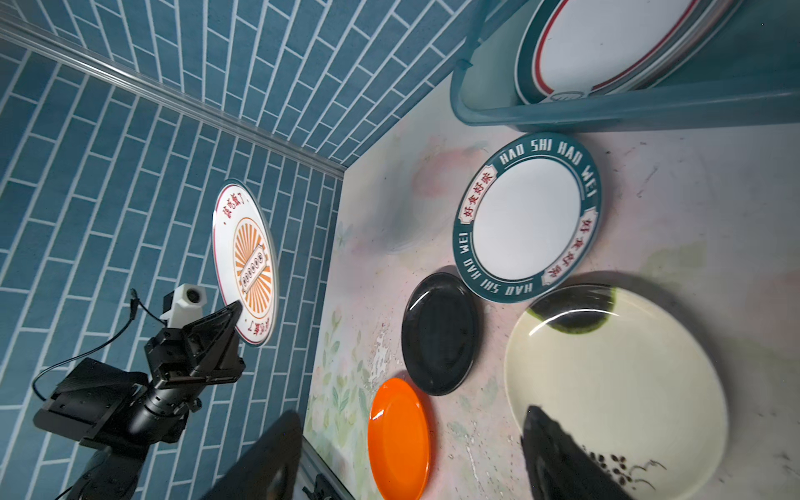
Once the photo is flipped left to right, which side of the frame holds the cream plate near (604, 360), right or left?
left
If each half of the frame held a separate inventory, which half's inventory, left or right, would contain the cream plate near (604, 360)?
right
